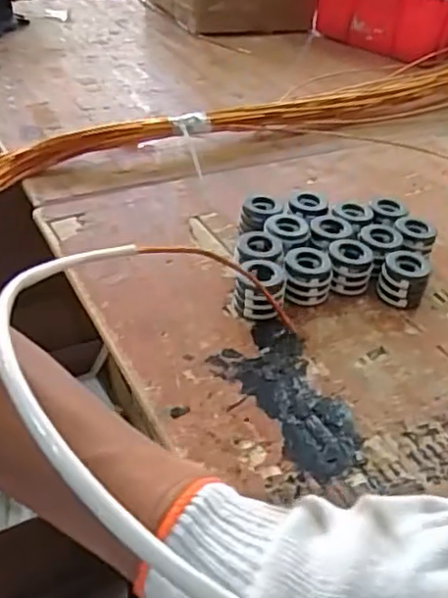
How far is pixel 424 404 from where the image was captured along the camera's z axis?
0.555 meters

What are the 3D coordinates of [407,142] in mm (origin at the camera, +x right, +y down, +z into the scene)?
(298, -254, 1001)

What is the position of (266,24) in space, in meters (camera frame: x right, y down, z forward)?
(0.104, -0.677, 1.514)

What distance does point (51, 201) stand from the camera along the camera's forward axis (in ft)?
2.521

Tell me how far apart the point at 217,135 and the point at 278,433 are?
0.556 meters

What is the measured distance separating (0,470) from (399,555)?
0.177 meters

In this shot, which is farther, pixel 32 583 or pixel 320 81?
pixel 320 81

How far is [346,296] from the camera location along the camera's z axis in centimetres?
66.6

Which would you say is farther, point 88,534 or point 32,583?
point 32,583

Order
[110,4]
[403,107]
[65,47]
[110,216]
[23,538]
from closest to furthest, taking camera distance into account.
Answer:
[110,216] < [23,538] < [403,107] < [65,47] < [110,4]

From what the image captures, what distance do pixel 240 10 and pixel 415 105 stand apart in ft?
1.817

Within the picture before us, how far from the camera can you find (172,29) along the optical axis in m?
1.453

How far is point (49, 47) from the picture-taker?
48.69 inches

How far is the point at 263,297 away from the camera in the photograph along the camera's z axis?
603 millimetres

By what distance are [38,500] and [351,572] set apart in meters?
0.143

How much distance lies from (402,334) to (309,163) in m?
0.375

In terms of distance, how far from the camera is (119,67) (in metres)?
1.204

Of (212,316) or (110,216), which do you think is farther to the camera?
(110,216)

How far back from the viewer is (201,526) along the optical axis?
0.263 meters

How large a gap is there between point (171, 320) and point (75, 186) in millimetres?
294

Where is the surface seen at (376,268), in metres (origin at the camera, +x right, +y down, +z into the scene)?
(0.166, -0.034, 0.679)

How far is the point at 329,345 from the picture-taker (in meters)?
0.603

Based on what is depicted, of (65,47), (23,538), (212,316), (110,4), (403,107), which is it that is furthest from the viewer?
(110,4)
